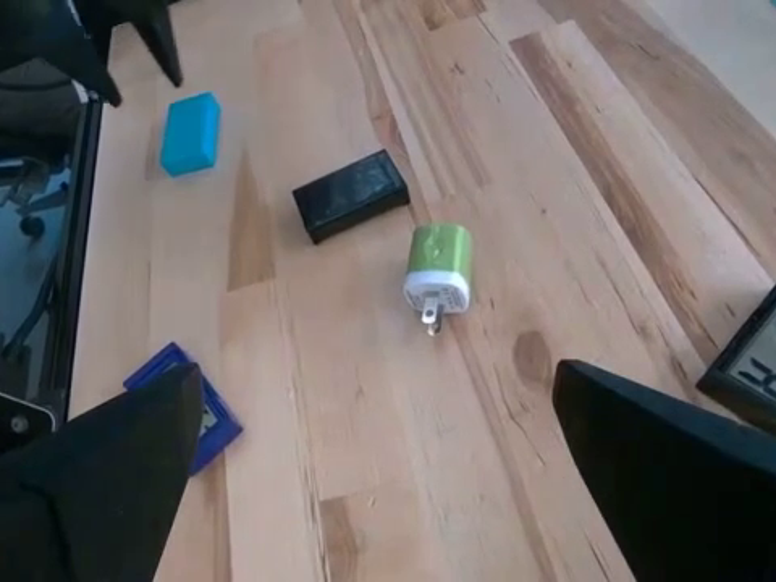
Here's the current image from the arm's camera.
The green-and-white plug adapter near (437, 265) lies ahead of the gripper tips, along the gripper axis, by 14 cm.
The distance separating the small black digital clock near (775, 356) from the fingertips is 19 cm.
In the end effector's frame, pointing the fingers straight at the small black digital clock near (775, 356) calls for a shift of 16 cm right and 4 cm down.
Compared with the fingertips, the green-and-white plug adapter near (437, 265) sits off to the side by 3 cm right.
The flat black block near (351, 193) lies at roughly 30 cm from the camera.
